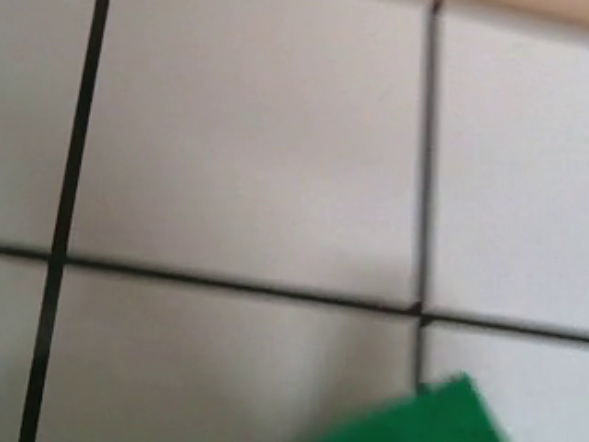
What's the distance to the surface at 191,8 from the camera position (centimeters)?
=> Roughly 20.5 centimeters.
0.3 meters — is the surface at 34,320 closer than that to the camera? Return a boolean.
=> true
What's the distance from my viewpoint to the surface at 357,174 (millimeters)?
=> Its depth is about 210 millimeters.
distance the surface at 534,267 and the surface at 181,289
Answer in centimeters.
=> Straight line: 10.4 centimeters.
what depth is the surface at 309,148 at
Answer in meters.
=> About 0.207 meters.
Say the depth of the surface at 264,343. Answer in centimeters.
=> Estimated at 19.0 centimeters.
